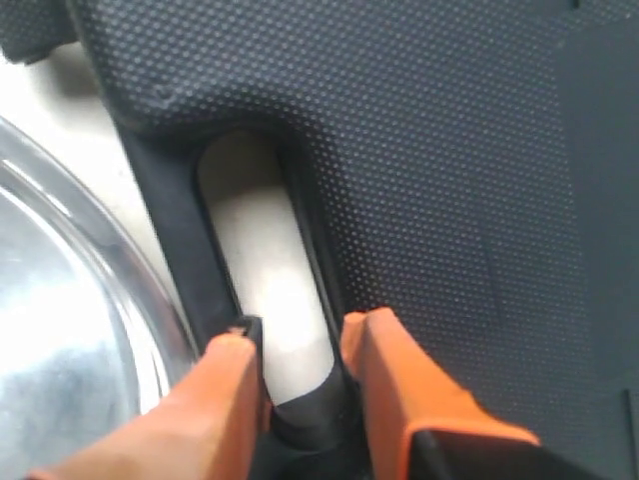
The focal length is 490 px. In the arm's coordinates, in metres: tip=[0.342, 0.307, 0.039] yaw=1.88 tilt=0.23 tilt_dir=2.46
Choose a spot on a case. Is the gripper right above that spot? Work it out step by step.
Case: at (449, 150)
Spot straight below the gripper: (285, 276)
Offset right in the image ≈ 0.036 m
Offset up in the image ≈ 0.047 m
Image right, in the arm's axes = (cos(yaw), sin(yaw)) = (cos(1.88), sin(1.88)) = (-0.304, 0.953)
Image up, in the arm's axes = (-sin(yaw), cos(yaw)) = (-0.953, -0.304)
Move = offset right · image right + offset up · image up = 0.036 · (-0.304, 0.953) + 0.047 · (-0.953, -0.304) = (-0.056, 0.020) m
New position = tip + move = (0.342, 0.307) + (-0.056, 0.020) = (0.286, 0.327) m
Length of the move = √((-0.056)² + 0.020²) = 0.059 m
Lined up (within 0.02 m)? 0.059 ≥ 0.02, so no
